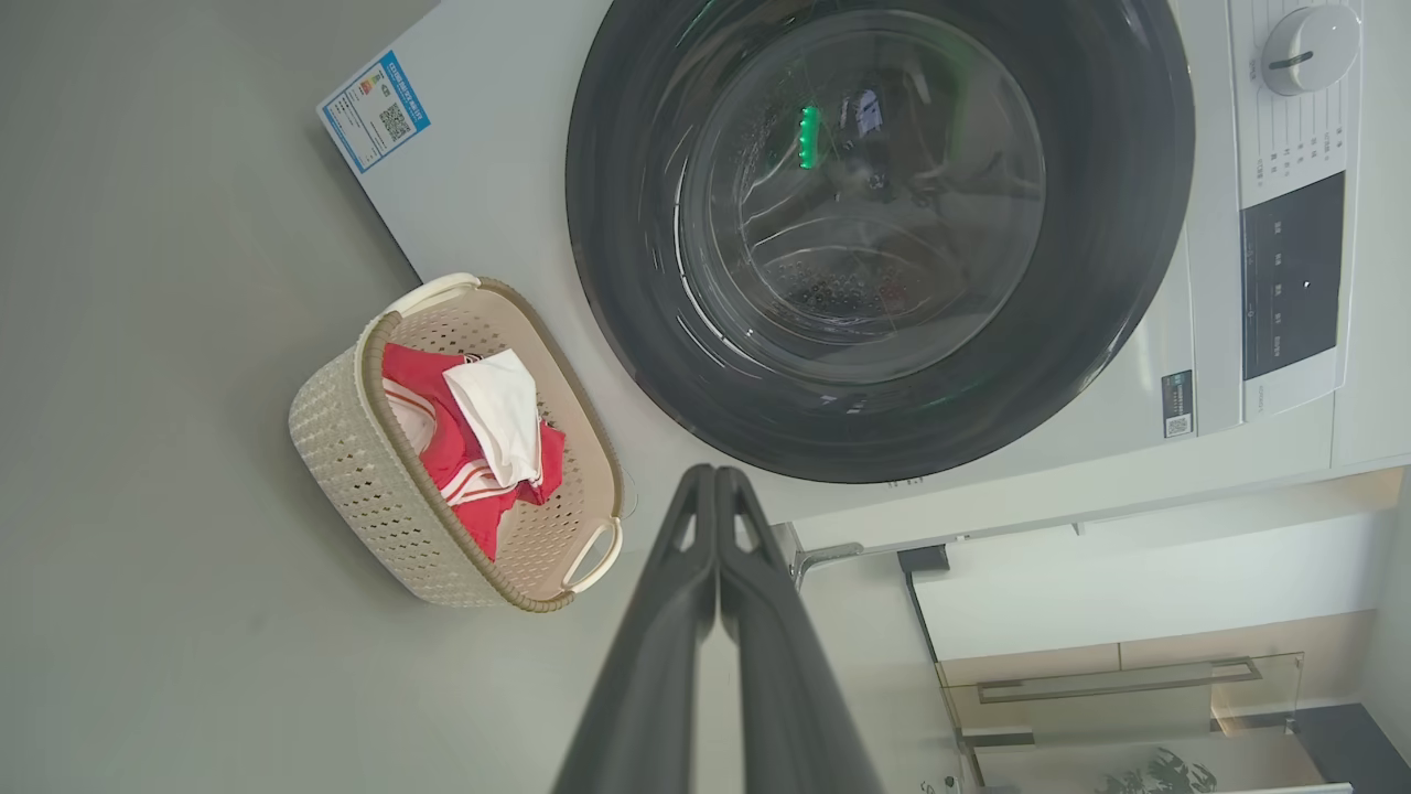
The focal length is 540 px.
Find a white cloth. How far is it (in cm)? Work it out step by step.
Position in the image: (492, 384)
Endpoints: (479, 360), (541, 481)
Span in the image = sqrt((541 - 479)^2 + (481 - 360)^2) = 136 px
Actual span ≈ 13.0 cm
Distance from the camera = focal length * actual span / span in the image = 540 * 13.0 / 136 = 51.6 cm
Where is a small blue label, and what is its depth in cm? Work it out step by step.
Position in the image: (375, 114)
Endpoints: (354, 81), (399, 144)
Span in the image = sqrt((399 - 354)^2 + (144 - 81)^2) = 77 px
Actual span ≈ 6.7 cm
Distance from the camera = focal length * actual span / span in the image = 540 * 6.7 / 77 = 47.0 cm
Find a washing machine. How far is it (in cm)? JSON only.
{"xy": [918, 244], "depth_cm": 48.7}
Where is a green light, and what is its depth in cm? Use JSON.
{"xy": [810, 111], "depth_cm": 47.0}
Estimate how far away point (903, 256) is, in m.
0.496
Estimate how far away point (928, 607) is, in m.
3.492
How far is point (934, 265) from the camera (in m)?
0.485
